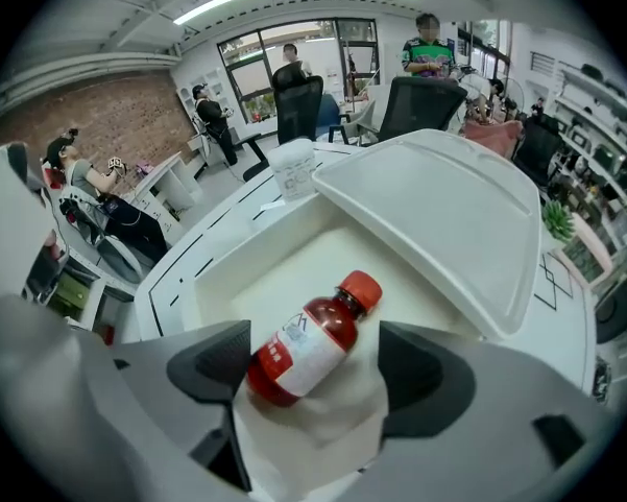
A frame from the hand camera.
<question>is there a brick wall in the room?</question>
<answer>yes, there is</answer>
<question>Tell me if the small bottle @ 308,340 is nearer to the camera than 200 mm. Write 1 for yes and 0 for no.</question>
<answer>1</answer>
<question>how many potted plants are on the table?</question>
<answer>there's one green plant on the table.</answer>
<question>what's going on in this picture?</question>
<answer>a gripper is over an open white container with a red-capped bottle in it, on a white table in a busy workroom with people and office chairs in the background.</answer>
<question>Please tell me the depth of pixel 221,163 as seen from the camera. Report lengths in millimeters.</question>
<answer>~2805 mm</answer>
